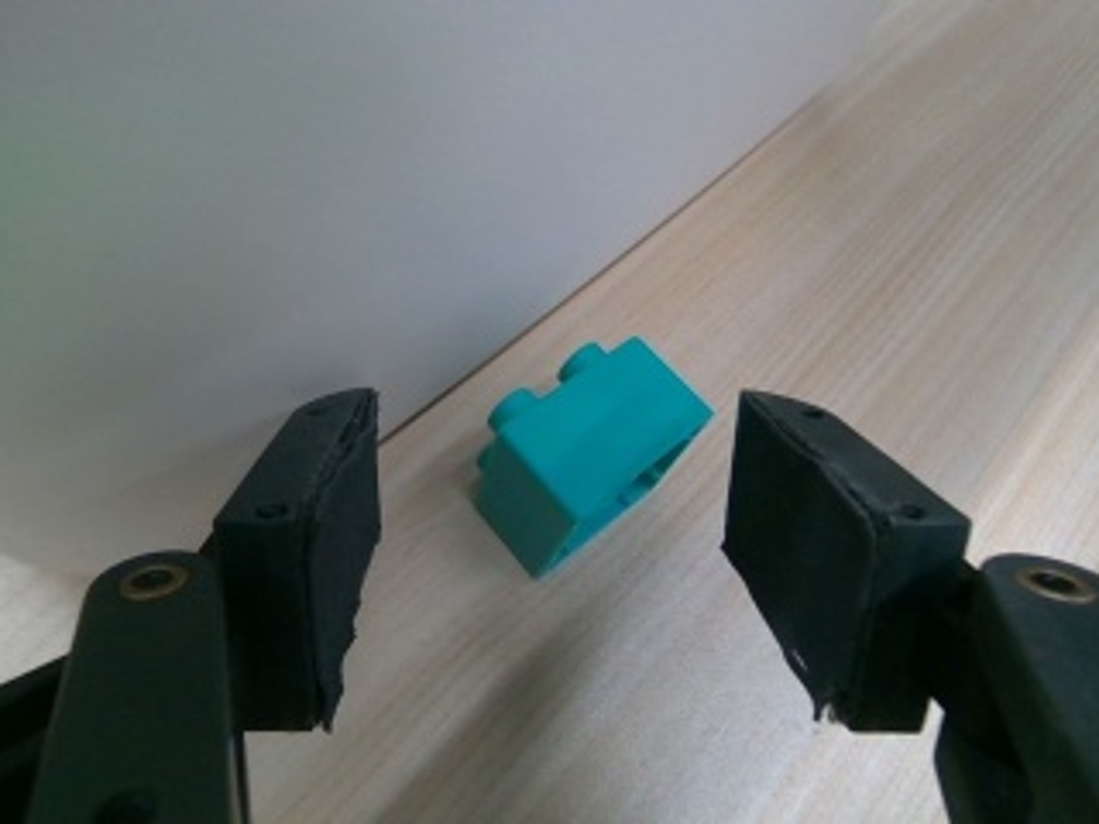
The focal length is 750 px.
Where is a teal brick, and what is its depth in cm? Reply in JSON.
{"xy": [592, 451], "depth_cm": 11.6}
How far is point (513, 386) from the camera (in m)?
0.16
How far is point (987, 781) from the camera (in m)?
0.06
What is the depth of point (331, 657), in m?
0.08
